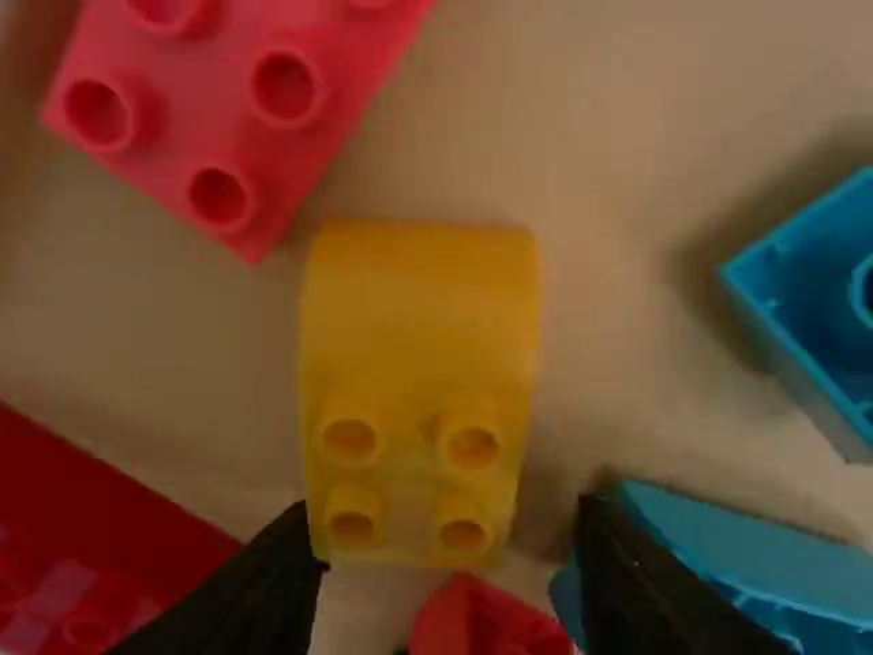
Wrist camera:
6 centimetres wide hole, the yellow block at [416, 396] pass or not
Yes.
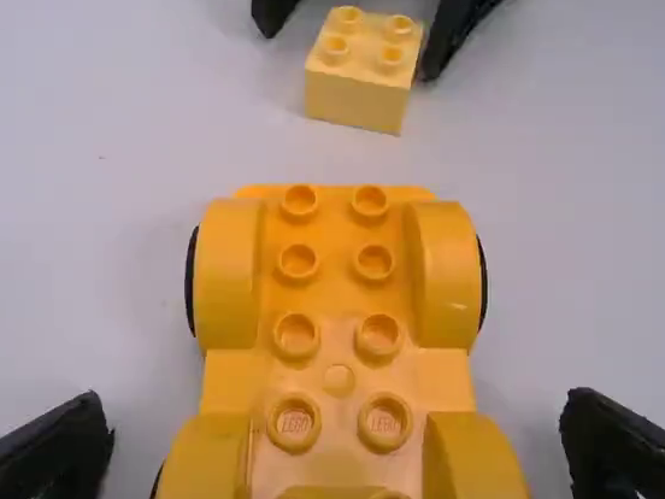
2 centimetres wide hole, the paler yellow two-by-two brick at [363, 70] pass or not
No.
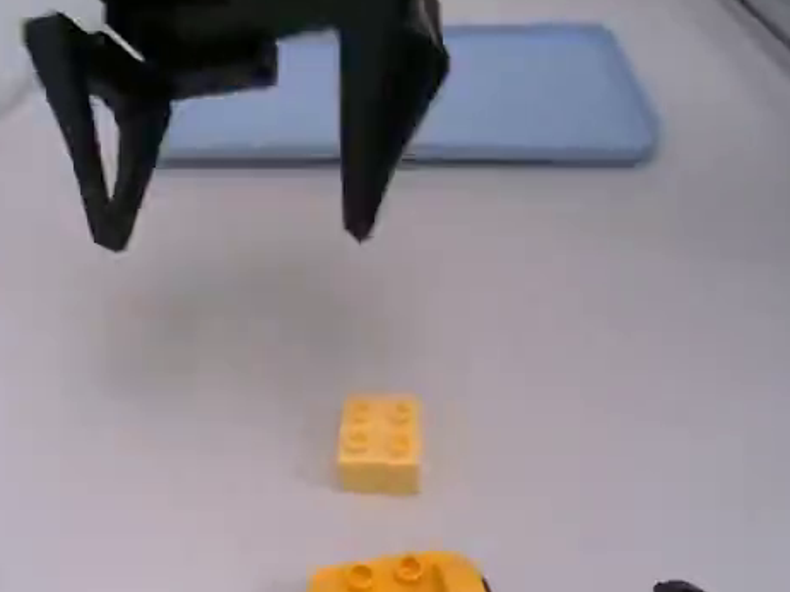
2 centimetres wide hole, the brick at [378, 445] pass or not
No.
